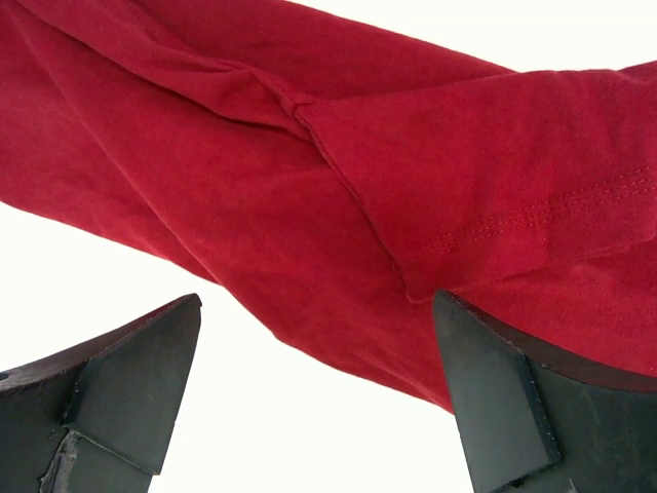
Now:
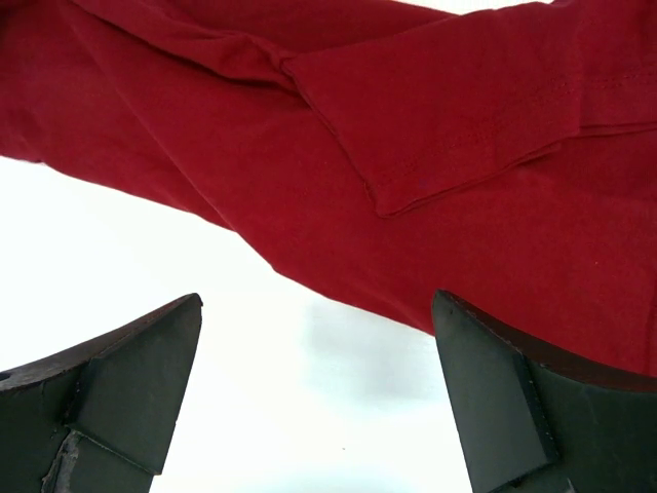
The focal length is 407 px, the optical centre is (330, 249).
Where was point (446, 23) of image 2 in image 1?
[497, 80]
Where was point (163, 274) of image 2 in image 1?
hidden
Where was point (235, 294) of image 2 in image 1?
[225, 352]
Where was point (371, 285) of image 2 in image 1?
[389, 364]
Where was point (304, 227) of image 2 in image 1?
[315, 300]
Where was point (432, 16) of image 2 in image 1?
[479, 69]
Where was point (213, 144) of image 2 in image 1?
[206, 198]
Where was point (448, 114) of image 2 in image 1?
[496, 192]
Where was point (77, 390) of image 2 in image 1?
on the gripper
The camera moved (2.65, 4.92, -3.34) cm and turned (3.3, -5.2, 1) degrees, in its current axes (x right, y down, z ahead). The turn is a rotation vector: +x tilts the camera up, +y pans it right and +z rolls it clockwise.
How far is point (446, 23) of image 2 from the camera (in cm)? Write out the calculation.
Match in image 1: (497, 80)
Lens distortion: small
Without the rotation = (497, 80) rotated by (-3.3, 5.2, -1) degrees = (535, 97)
Parallax in x = 535 - 446 = 89 px
Pixels from centre = 535 - 330 = 205 px
Depth = (focal length * move right - pixels from centre * move ahead) / parallax = (407 * 2.65 - 205 * (-3.34)) / 89 = (1078.55 - (-684.7)) / 89 = 1763.25 / 89 = 19.8 cm
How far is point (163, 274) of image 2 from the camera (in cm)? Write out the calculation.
Match in image 1: hidden, so can't triangulate
Depth ≈ 31.1 cm
